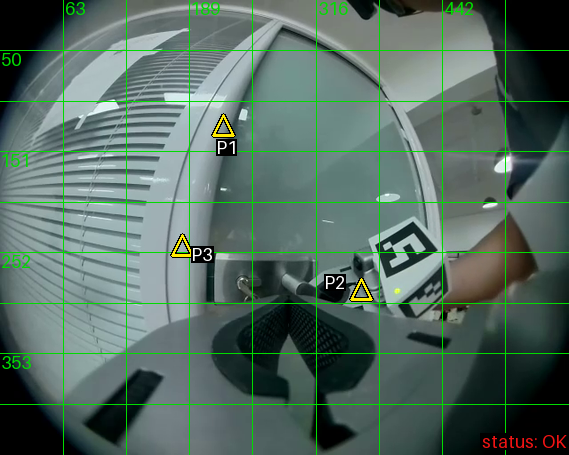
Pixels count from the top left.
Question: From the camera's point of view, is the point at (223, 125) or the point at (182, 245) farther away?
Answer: The point at (223, 125)

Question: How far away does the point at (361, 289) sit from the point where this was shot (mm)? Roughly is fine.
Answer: Approx. 168 mm

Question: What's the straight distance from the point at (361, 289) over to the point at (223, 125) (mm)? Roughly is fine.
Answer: Approx. 305 mm

